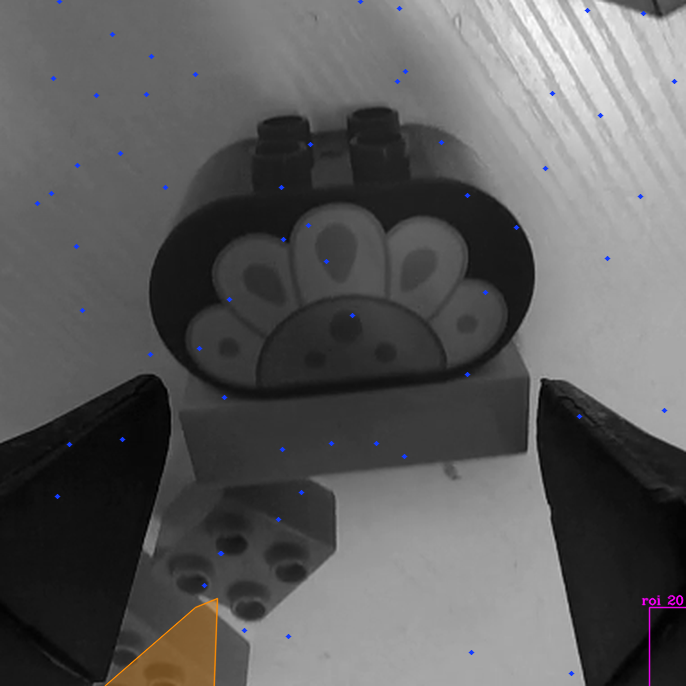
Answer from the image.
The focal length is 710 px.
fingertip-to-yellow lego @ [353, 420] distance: 2.1 centimeters
